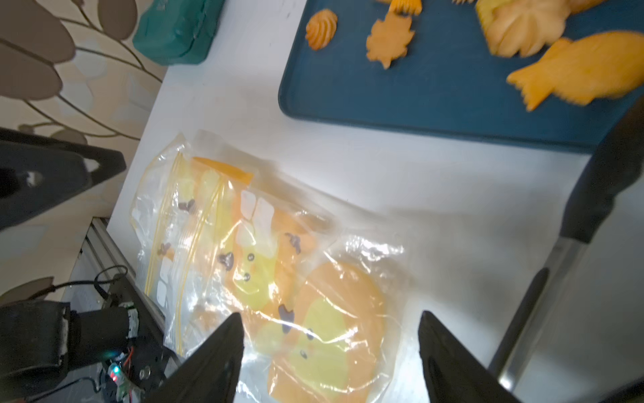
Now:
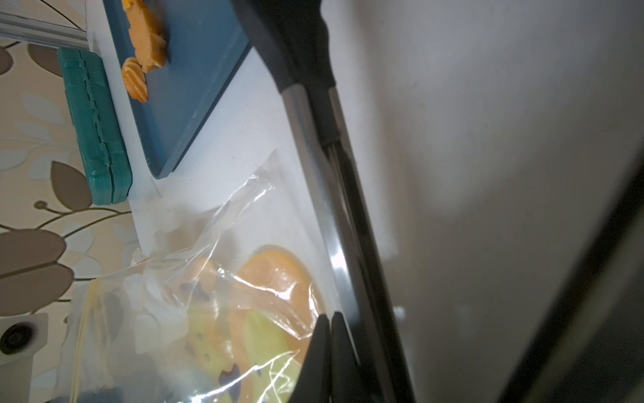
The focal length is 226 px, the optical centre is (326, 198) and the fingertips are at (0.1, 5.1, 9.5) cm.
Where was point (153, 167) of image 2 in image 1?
[283, 100]
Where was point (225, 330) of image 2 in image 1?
[297, 286]
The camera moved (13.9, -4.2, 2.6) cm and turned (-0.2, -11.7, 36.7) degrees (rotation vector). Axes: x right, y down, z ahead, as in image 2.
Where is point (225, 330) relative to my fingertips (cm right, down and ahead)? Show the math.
Match in image 1: (297, 286)
Lens distortion: small
Corrected for the turn = (297, 286) rotated by (0.2, 11.7, -36.7) degrees = (399, 272)
Disparity in x = 399 - 225 = 174 px
Pixels from centre = 399 - 326 = 73 px
Depth = (focal length * move right - pixels from centre * move ahead) / disparity = (226 * 13.9 - 73 * 2.6) / 174 = (3141.4 - 189.8) / 174 = 2951.6 / 174 = 17.0 cm
Right of the camera: about -7.6 cm
Down from the camera: about 9.3 cm
Offset = (right, down, depth) - fingertips = (-7.6, 9.3, 17.0) - (0.1, 5.1, 9.5) = (-7.7, 4.2, 7.5) cm
Between the fingers? no
